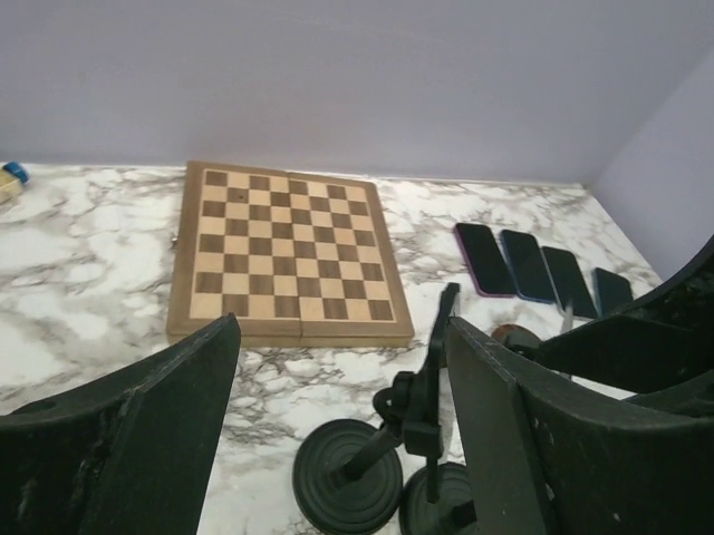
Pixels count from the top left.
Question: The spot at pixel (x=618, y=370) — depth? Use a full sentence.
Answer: In camera coordinates, the spot at pixel (x=618, y=370) has a depth of 23.7 cm.

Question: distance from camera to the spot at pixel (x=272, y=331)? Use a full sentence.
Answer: From the viewpoint of this photo, the spot at pixel (x=272, y=331) is 49.0 cm away.

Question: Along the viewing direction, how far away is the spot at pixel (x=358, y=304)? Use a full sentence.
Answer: Seen from the camera, the spot at pixel (x=358, y=304) lies at a depth of 54.9 cm.

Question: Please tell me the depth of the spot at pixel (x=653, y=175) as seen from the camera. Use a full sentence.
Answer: In camera coordinates, the spot at pixel (x=653, y=175) has a depth of 86.7 cm.

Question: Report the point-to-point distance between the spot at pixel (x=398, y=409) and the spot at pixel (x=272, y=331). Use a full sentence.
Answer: Between the spot at pixel (x=398, y=409) and the spot at pixel (x=272, y=331), the distance is 25.0 cm.

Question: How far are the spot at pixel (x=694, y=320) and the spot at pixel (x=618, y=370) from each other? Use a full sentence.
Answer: The distance separating the spot at pixel (x=694, y=320) and the spot at pixel (x=618, y=370) is roughly 4.5 cm.

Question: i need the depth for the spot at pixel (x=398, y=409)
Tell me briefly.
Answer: The depth of the spot at pixel (x=398, y=409) is 27.3 cm.

